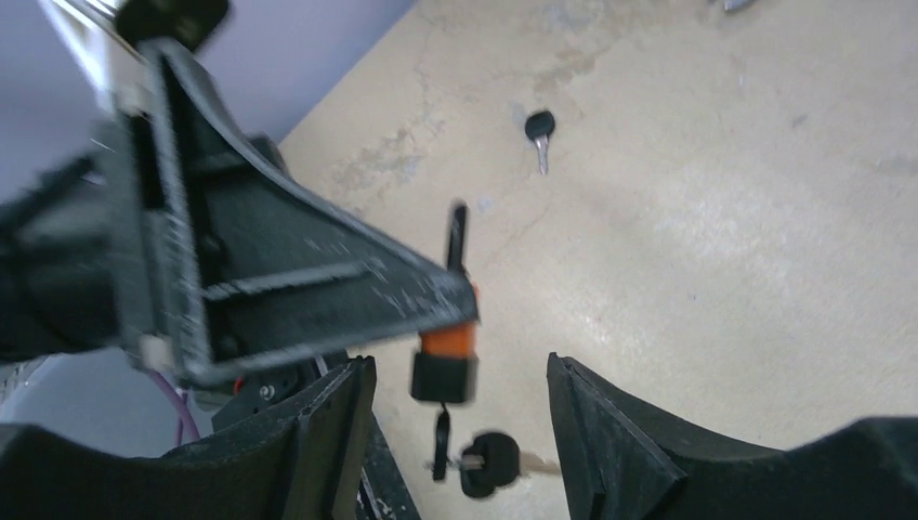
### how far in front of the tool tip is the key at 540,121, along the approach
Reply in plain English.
28.9 cm forward.

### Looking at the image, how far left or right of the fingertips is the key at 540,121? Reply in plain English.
For the key at 540,121: 6.6 cm to the right.

